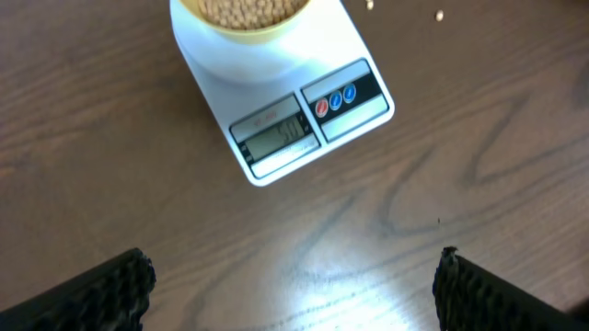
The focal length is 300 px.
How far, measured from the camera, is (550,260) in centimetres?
28.4

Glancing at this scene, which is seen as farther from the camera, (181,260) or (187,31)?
(181,260)

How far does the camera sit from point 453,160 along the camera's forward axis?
289 mm

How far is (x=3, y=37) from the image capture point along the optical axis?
0.963 feet

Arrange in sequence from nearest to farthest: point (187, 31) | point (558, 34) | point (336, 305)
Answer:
1. point (187, 31)
2. point (336, 305)
3. point (558, 34)

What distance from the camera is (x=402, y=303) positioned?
279 millimetres

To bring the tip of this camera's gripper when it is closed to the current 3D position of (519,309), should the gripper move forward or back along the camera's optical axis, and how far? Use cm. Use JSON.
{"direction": "back", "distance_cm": 3.1}

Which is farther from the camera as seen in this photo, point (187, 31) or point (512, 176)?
point (512, 176)

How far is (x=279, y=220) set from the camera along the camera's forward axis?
0.931 feet

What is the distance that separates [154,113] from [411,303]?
306 mm

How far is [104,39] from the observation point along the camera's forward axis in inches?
11.58

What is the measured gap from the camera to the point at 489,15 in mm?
300

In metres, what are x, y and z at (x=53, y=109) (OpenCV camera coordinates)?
(-0.238, -0.055, 0.289)

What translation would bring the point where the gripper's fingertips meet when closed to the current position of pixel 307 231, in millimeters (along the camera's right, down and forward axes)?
(11, 28, 188)

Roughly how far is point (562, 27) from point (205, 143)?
37.6 cm

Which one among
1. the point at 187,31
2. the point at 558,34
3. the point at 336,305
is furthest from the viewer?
the point at 558,34

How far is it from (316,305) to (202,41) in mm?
257

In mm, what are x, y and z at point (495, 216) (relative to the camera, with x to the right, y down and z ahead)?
(191, 49, 286)

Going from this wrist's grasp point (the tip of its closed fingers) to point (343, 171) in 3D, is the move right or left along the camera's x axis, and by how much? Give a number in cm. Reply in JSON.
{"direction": "right", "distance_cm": 4.5}

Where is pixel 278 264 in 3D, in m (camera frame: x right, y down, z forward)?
(-0.018, 0.093, 0.281)

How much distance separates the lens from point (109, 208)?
0.283 m

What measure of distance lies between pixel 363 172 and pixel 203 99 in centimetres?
17.1

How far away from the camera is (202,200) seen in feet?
0.933

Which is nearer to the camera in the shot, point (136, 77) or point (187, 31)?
point (187, 31)

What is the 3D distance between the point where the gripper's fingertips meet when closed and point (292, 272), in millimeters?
197

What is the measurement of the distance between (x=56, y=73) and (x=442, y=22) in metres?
0.387

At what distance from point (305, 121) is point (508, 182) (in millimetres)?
207
